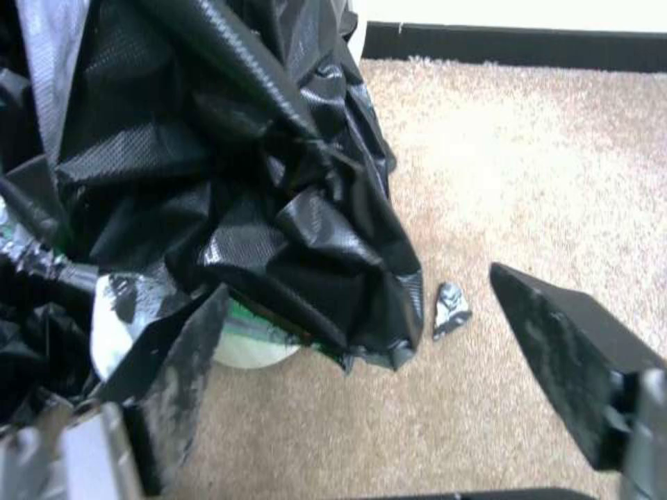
[INFO] farther from lens, point (412, 179) or point (243, 373): point (412, 179)
[INFO] camera depth of point (399, 419): 355 millimetres
[INFO] viewer distance to point (469, 36): 576 millimetres
[INFO] point (456, 273) z-depth: 429 millimetres
[INFO] depth of point (253, 442): 347 millimetres
[INFO] point (229, 376) depth value: 378 millimetres
